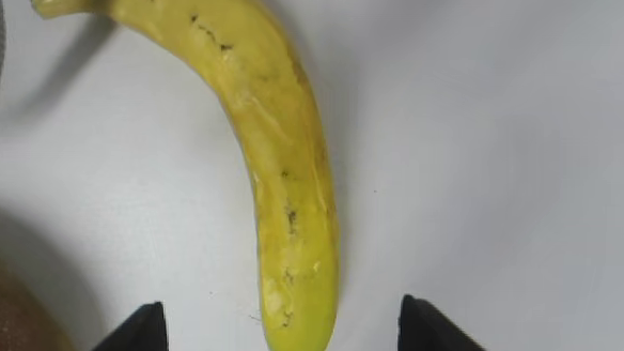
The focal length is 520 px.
Operator: Is the fingertip distance to the banana shorter than 2 in? Yes or no?
Robot: no
Operator: Gripper-to-bread alignment offset, please.
Robot: Before approaching the bread, the arm must first move 3.9 in to the left and 1.8 in down.
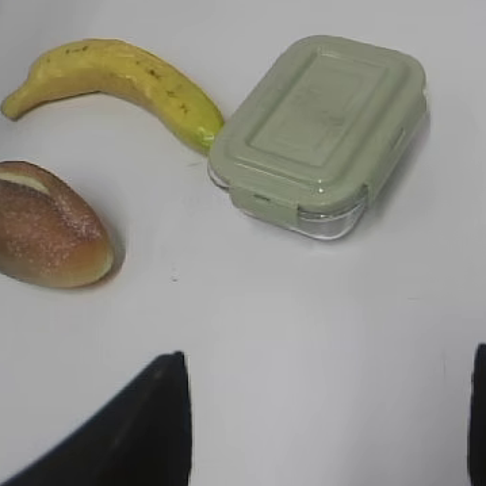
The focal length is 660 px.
Operator: Is the fingertip distance to the banana shorter than 30 in? Yes or no?
Robot: yes
